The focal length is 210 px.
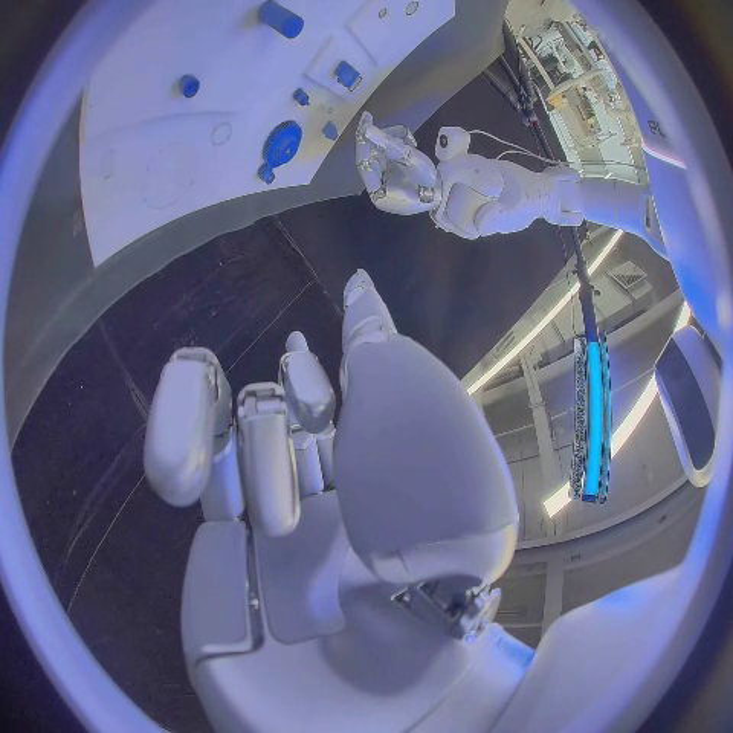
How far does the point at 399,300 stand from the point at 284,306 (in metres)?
0.597

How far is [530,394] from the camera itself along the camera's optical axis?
2006 mm

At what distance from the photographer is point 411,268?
3.296 feet

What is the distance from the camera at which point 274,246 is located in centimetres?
86.1

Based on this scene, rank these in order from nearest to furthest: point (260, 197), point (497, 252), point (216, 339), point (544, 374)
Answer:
point (260, 197) < point (216, 339) < point (497, 252) < point (544, 374)

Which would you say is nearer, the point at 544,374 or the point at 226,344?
the point at 226,344

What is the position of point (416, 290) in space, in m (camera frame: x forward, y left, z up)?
(1.058, -0.305, 0.327)

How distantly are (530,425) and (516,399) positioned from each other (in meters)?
0.339

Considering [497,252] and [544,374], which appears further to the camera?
[544,374]

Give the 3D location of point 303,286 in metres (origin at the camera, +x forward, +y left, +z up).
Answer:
(0.951, 0.274, 0.313)

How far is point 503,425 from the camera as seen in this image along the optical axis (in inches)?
90.57

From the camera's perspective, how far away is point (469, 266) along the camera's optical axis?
3.177 feet

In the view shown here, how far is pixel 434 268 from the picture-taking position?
39.09 inches

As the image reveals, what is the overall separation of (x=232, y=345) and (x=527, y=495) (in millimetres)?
3242

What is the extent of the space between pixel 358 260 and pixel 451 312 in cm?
56.7

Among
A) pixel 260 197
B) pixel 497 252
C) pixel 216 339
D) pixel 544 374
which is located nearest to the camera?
pixel 260 197

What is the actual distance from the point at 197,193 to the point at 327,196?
422 millimetres

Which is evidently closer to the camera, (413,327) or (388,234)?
(388,234)

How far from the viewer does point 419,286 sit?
1045mm

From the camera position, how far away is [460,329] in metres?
1.123

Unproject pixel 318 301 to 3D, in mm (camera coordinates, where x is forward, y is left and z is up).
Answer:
(1013, 209, 264)

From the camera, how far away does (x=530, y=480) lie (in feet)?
6.408

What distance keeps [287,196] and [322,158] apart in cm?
9.4
